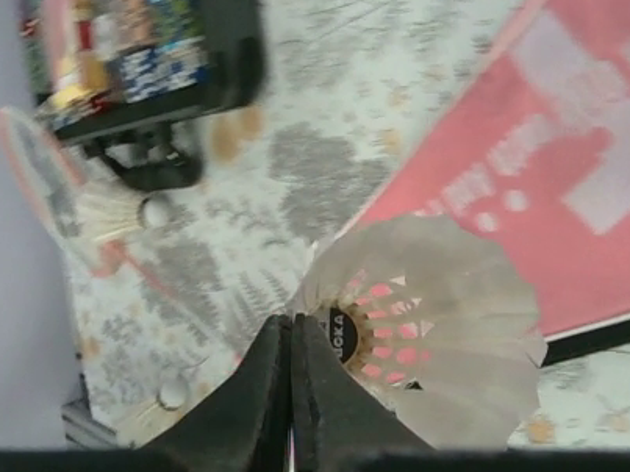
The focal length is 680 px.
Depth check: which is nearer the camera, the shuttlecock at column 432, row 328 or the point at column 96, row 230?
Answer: the shuttlecock at column 432, row 328
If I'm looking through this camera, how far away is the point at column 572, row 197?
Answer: 12.8 inches
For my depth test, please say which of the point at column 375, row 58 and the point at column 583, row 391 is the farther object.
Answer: the point at column 375, row 58
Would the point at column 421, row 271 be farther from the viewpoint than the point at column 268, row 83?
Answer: nope
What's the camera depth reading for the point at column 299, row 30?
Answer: 18.4 inches
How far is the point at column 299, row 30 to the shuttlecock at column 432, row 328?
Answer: 13.5 inches
